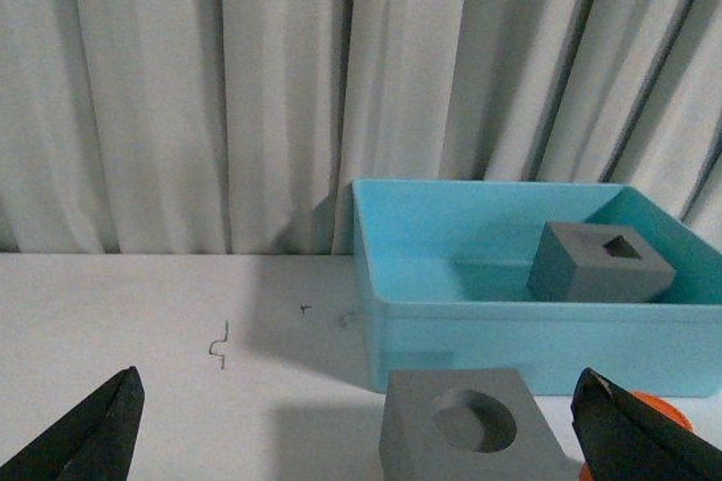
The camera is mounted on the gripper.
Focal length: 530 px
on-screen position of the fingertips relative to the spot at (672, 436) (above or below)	Above
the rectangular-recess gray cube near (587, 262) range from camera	18 inches
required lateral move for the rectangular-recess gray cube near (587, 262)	Right
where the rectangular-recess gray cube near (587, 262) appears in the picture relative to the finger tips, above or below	Above
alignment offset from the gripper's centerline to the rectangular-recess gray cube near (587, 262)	Right 10 inches, down 6 inches
